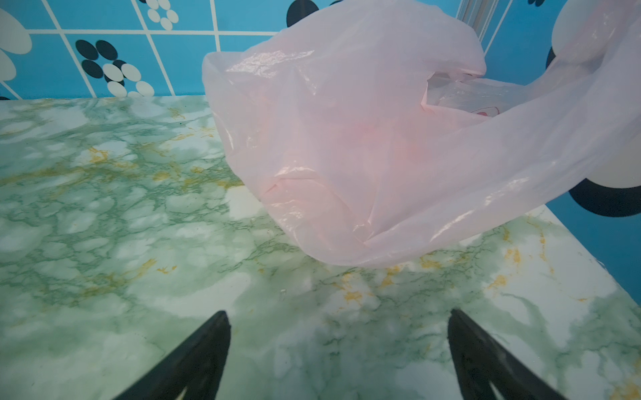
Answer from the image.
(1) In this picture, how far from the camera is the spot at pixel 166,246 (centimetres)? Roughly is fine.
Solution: 19 cm
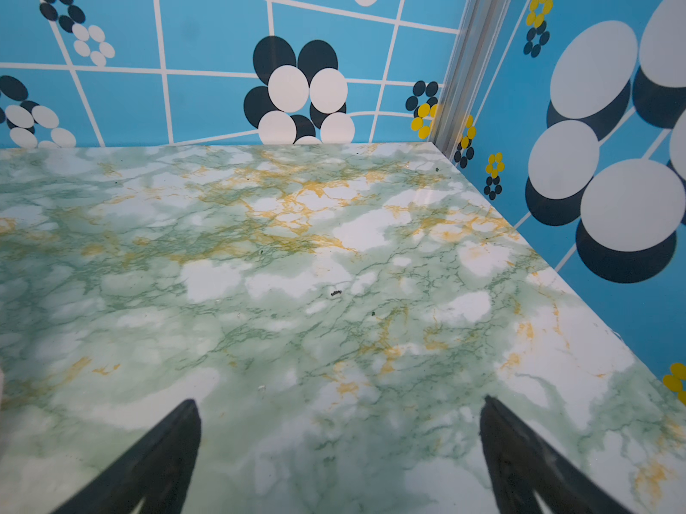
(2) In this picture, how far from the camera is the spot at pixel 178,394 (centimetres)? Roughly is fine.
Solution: 17 cm
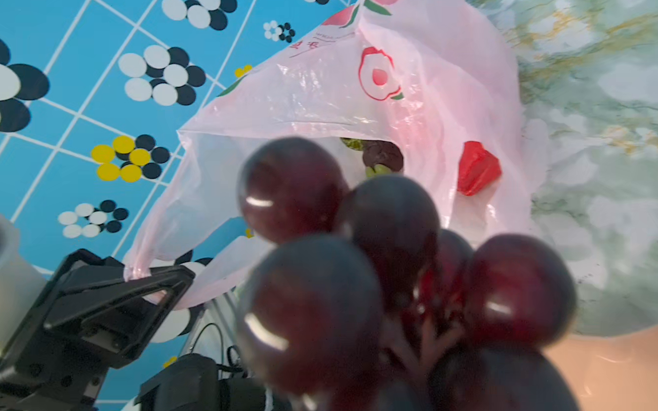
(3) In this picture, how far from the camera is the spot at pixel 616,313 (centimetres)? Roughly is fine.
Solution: 22 cm
